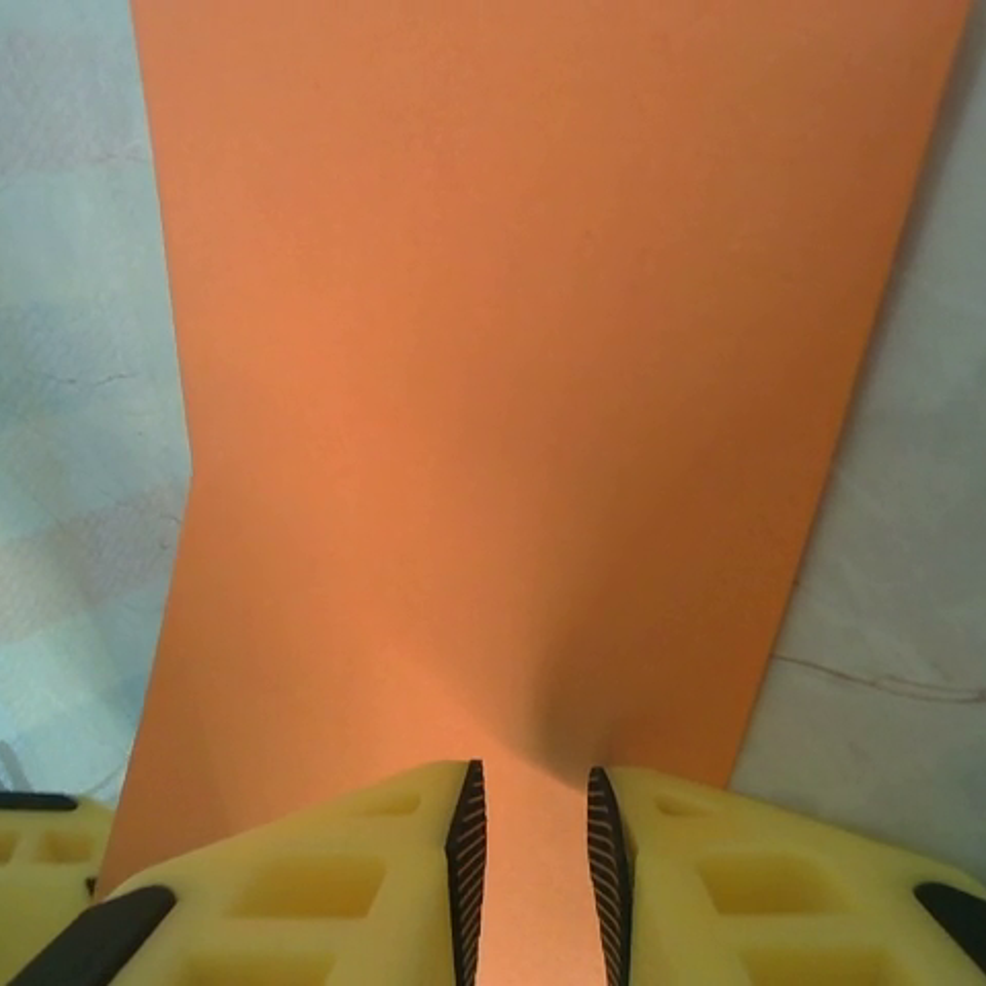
Before approaching the orange paper sheet @ (526, 272), the arm must first move 0.2 cm to the left and 5.8 cm up.
Measured from the camera, the orange paper sheet @ (526, 272) is 7.4 cm away.
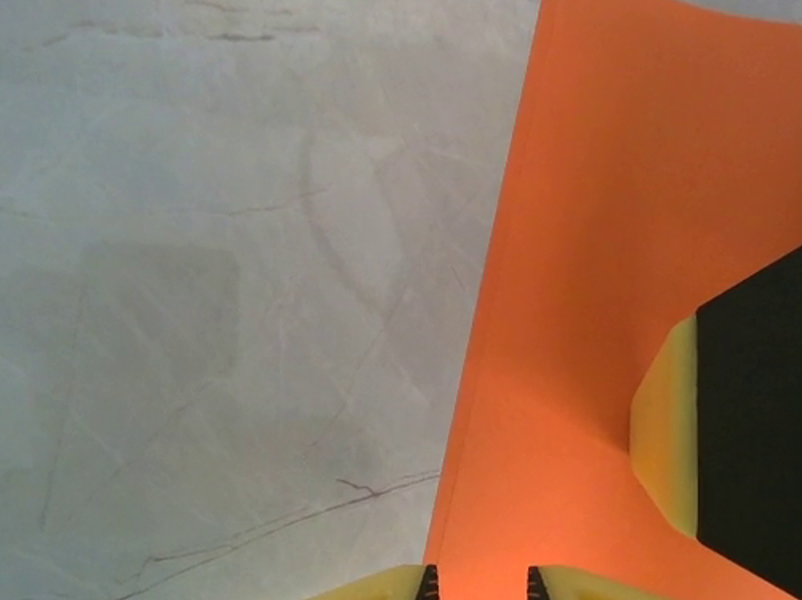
Before approaching the orange sheet @ (690, 141), the arm must first move 4.9 cm to the right and 5.4 cm up.
Measured from the camera, the orange sheet @ (690, 141) is 14.5 cm away.
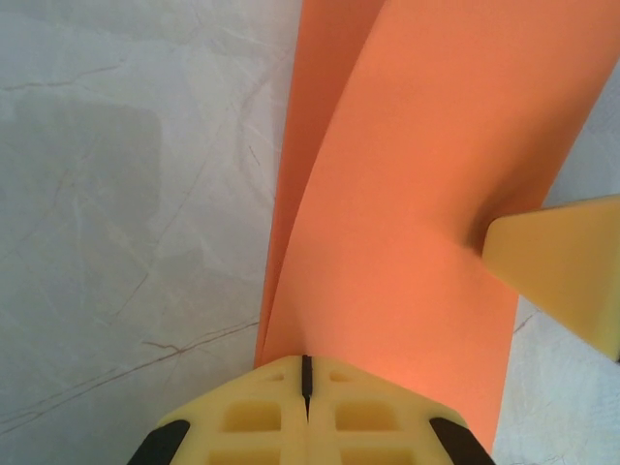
Before approaching the orange sheet @ (463, 104), the arm must first move 4.4 cm to the right and 5.9 cm up.
Measured from the camera, the orange sheet @ (463, 104) is 10.5 cm away.
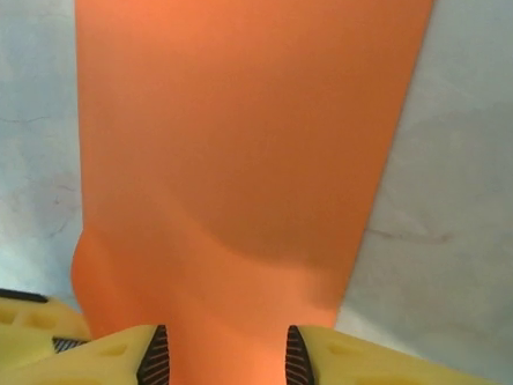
Before approaching the orange paper sheet @ (250, 42), the arm must first move 0.5 cm to the right and 5.5 cm up.
Measured from the camera, the orange paper sheet @ (250, 42) is 9.6 cm away.
